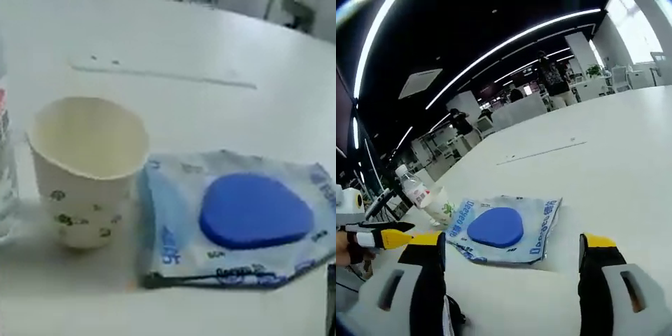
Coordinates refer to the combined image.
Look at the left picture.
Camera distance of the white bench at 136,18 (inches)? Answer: Around 25.1 in.
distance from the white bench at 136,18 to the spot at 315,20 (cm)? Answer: Around 97.6 cm.
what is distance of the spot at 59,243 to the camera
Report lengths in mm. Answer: Around 195 mm.
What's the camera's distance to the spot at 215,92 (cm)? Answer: Around 42.5 cm.
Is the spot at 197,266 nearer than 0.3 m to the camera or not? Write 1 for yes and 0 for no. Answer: 1
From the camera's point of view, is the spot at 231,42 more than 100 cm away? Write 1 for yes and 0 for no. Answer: 0
